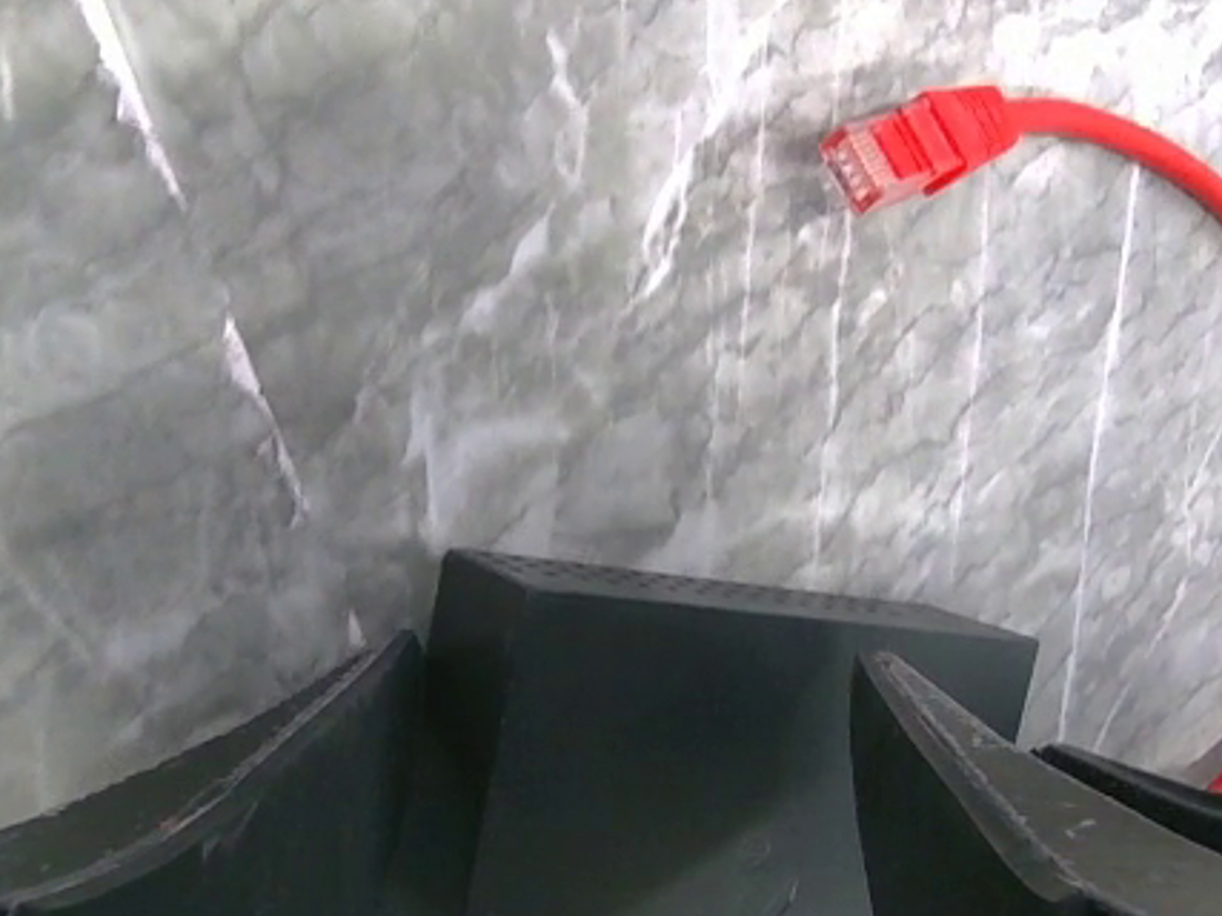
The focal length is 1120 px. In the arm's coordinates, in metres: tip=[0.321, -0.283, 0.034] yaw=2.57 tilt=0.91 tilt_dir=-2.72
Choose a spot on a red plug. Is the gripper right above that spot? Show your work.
Red plug: pixel (905, 153)
Going straight down, the gripper lands at: (632, 672)
Gap right in the picture ~ 0.054 m
Gap up in the picture ~ 0.074 m
Picture right, in the arm's axes = (cos(yaw), sin(yaw)) = (cos(2.57), sin(2.57)) = (-0.841, 0.541)
Picture up, in the arm's axes = (-sin(yaw), cos(yaw)) = (-0.541, -0.841)
Move = gap right * picture right + gap up * picture up = 0.054 * (-0.841, 0.541) + 0.074 * (-0.541, -0.841) = (-0.085, -0.033) m
New position = tip + move = (0.321, -0.283) + (-0.085, -0.033) = (0.236, -0.316) m
Length of the move = sqrt((-0.085)**2 + (-0.033)**2) = 0.091 m
Lined up (within 0.02 m)? 0.091 >= 0.02, so no
